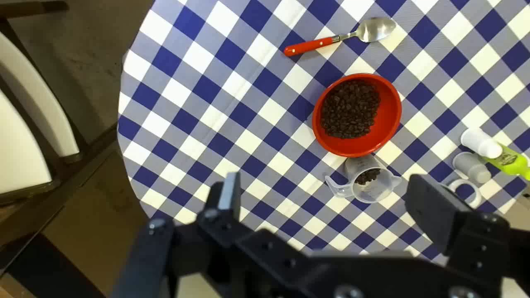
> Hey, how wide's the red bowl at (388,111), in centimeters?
16.5cm
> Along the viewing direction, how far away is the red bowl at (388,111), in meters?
0.596m
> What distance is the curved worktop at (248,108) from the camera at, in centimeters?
60.4cm
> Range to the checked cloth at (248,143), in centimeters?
63.6cm
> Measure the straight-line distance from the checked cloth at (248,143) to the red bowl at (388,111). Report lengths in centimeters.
28.5cm
